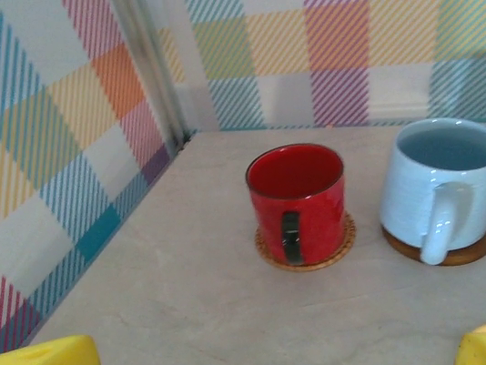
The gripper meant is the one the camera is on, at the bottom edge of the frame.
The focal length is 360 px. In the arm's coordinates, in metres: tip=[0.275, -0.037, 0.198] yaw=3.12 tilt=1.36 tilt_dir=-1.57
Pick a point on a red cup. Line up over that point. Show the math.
Red cup: pixel (297, 202)
Where the gripper would land: below the image
Gap right in the image ≈ 0.009 m
Gap up in the image ≈ 0.183 m
Image right, in the arm's axes = (cos(yaw), sin(yaw)) = (cos(3.12), sin(3.12)) = (-1.000, 0.022)
Image up, in the arm's axes = (-sin(yaw), cos(yaw)) = (-0.022, -1.000)
Move = gap right · image right + gap up · image up = 0.009 · (-1.000, 0.022) + 0.183 · (-0.022, -1.000) = (-0.013, -0.183) m
Target = tip + move = (0.275, -0.037) + (-0.013, -0.183) = (0.262, -0.220) m
Length of the move = √((-0.013)² + (-0.183)²) = 0.183 m
Lined up before moving (within 0.02 m)? 0.183 ≥ 0.02, so no
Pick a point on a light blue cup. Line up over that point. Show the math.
Light blue cup: pixel (440, 187)
Where the gripper would land: below the image
Gap right in the image ≈ 0.121 m
Gap up in the image ≈ 0.182 m
Image right, in the arm's axes = (cos(yaw), sin(yaw)) = (cos(3.12), sin(3.12)) = (-1.000, 0.022)
Image up, in the arm's axes = (-sin(yaw), cos(yaw)) = (-0.022, -1.000)
Move = gap right · image right + gap up · image up = 0.121 · (-1.000, 0.022) + 0.182 · (-0.022, -1.000) = (-0.125, -0.179) m
Target = tip + move = (0.275, -0.037) + (-0.125, -0.179) = (0.150, -0.216) m
Length of the move = √((-0.125)² + (-0.179)²) = 0.218 m
Lined up before moving (within 0.02 m)? 0.218 ≥ 0.02, so no
